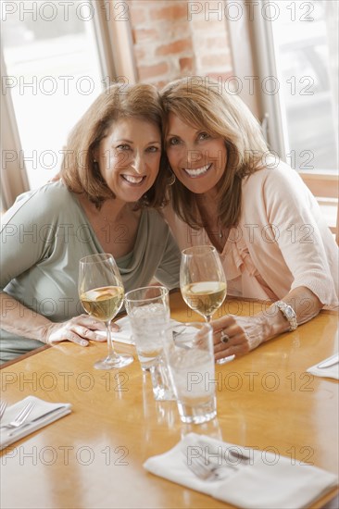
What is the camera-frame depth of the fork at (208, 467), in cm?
151.0
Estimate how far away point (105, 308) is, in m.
1.96
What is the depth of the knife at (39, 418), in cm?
173.3
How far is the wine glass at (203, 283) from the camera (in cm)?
191.9
